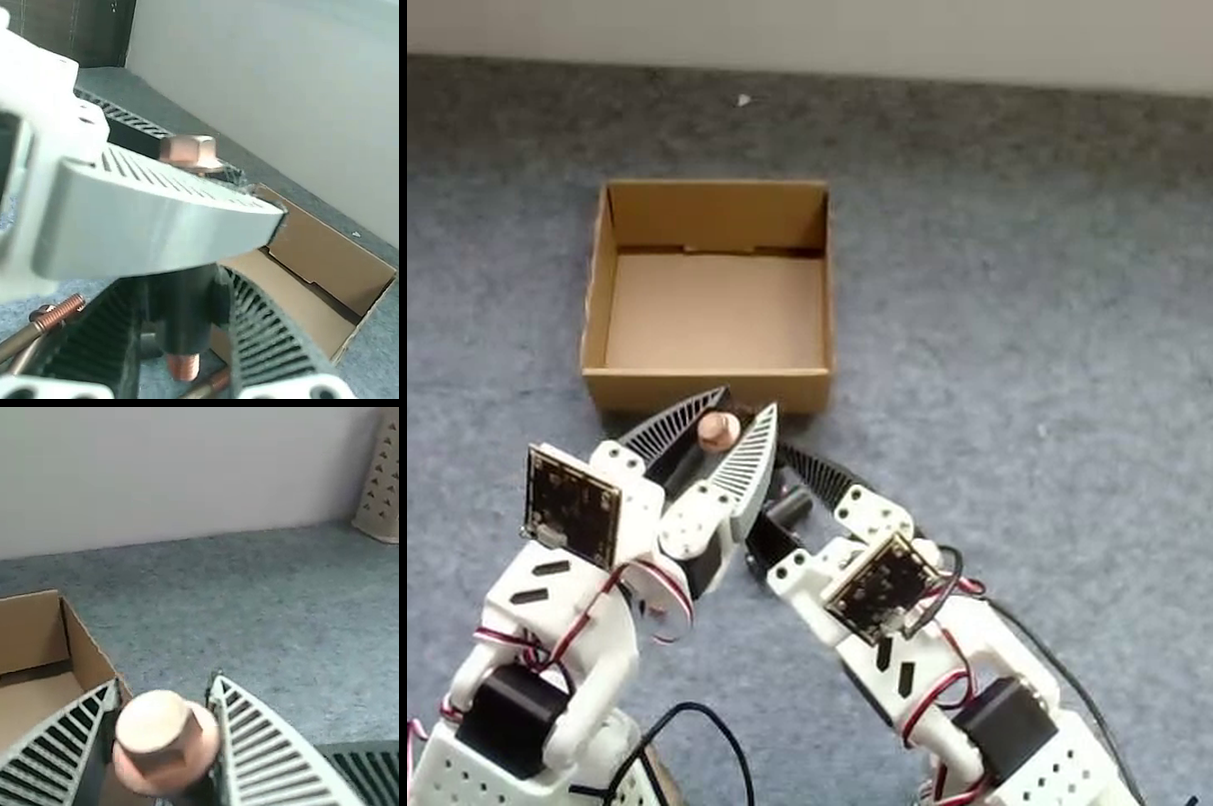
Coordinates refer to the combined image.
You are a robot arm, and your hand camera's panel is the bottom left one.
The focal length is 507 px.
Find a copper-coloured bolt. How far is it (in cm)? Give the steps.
Position in the image: (158, 736)
Edges: (116, 722), (207, 768)
Apparent span = sqrt((207 - 116)^2 + (768 - 722)^2) = 102 px
Real span: about 2.2 cm
Distance = focal length * real span / apparent span = 507 * 2.2 / 102 = 10.9 cm
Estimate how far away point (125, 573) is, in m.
0.49
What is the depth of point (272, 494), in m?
0.57
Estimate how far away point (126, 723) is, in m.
0.11
